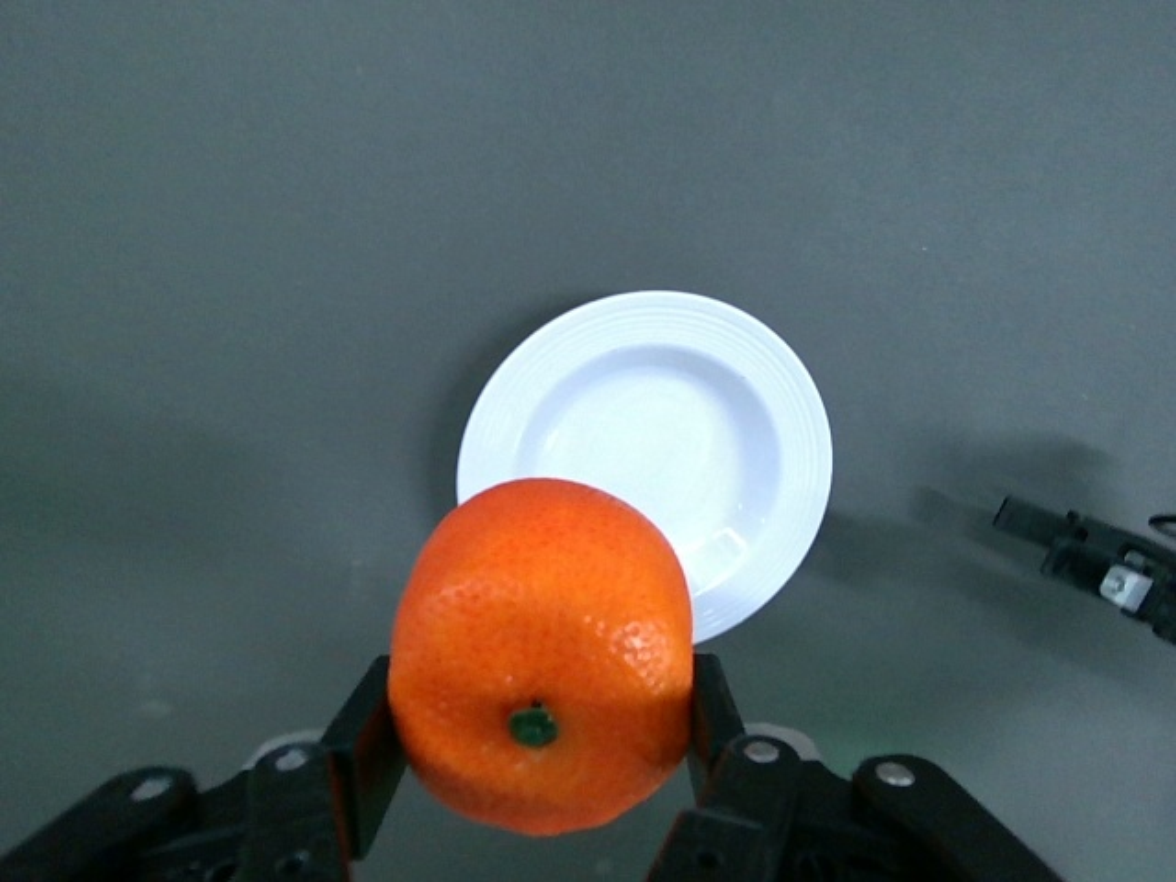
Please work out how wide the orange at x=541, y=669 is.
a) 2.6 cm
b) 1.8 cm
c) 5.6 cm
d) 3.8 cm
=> c
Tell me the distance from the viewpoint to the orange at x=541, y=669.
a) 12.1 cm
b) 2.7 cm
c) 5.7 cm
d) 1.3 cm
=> a
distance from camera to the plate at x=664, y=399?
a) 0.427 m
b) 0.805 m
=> a
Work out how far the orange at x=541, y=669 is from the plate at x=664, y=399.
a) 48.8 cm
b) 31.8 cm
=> b
